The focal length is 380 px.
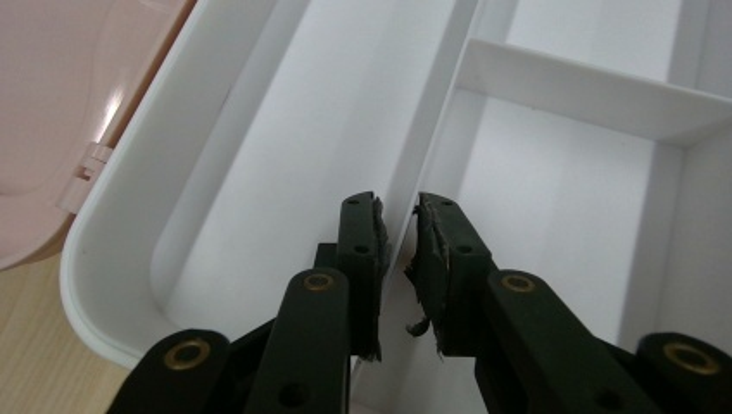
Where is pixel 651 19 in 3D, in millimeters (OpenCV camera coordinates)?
(149, -98, 194)

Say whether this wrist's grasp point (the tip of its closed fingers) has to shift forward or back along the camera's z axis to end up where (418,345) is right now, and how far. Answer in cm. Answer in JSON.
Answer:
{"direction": "forward", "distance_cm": 6.0}

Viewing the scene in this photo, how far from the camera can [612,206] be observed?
0.183 metres

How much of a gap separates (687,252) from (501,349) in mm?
159

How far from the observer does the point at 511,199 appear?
7.22 inches

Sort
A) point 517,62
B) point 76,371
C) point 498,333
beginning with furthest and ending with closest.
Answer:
point 76,371
point 517,62
point 498,333

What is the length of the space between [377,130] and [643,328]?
0.513ft

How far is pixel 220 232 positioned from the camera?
185 mm

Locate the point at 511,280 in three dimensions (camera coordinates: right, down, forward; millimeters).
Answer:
(29, 14, 74)

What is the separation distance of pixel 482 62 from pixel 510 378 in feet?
0.480

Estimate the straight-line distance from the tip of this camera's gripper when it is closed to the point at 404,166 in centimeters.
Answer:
7.8

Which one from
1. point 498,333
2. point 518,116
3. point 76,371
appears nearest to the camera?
point 498,333

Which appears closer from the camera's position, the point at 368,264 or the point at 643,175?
the point at 368,264

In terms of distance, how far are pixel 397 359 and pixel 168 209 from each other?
0.424 feet

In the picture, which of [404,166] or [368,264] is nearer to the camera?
[368,264]

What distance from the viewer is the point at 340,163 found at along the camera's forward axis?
0.619 feet

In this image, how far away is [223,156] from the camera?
0.190m

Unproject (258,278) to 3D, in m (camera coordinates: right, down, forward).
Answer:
(-0.052, 0.034, 0.179)

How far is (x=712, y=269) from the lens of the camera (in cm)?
15.9

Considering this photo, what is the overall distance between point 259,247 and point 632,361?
15.5cm

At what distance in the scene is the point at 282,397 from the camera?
48mm

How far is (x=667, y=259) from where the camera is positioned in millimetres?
179

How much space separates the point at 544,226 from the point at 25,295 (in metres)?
0.303

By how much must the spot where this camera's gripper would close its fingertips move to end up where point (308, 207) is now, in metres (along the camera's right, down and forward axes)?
(-0.038, -0.002, 0.073)

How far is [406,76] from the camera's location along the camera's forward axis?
19.6 centimetres

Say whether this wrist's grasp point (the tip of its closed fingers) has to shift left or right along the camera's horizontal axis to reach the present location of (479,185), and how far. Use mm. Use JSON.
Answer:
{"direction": "right", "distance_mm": 46}

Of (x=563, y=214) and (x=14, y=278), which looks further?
(x=14, y=278)
